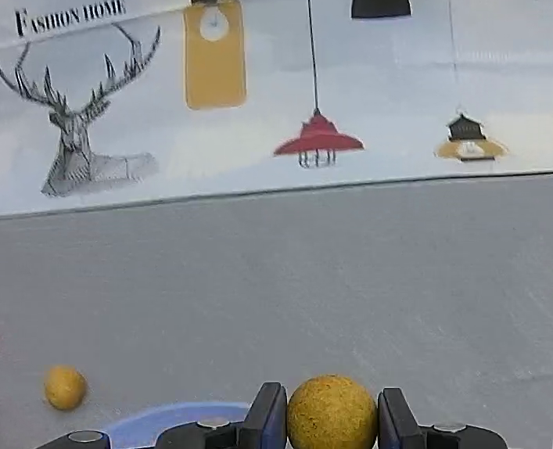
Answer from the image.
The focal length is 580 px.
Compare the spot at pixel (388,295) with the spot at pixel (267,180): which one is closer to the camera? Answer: The spot at pixel (388,295).
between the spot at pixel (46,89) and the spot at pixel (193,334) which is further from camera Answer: The spot at pixel (46,89).
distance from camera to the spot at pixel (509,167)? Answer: Approx. 18.2 inches.
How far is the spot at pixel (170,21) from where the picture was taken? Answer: Approx. 22.2 inches.
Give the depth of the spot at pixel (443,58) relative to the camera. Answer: Approx. 20.8 inches.
